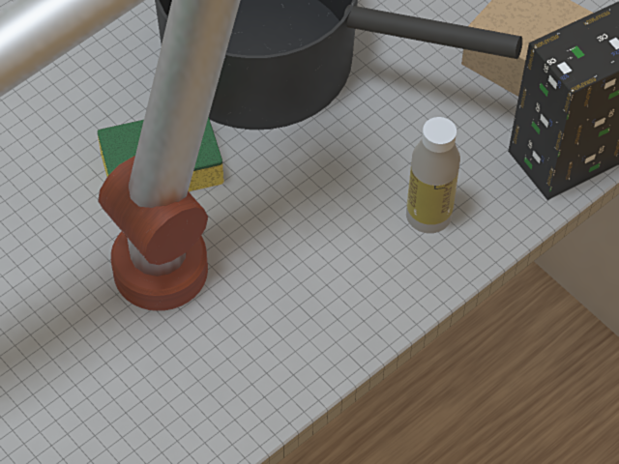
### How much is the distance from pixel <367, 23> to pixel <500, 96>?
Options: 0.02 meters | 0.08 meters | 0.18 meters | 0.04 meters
0.18 meters

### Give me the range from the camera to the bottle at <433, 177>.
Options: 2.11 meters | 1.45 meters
1.45 meters

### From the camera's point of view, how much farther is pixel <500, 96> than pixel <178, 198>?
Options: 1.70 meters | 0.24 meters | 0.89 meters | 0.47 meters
0.24 meters

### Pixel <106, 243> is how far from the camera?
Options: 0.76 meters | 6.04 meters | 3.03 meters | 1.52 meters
1.52 meters

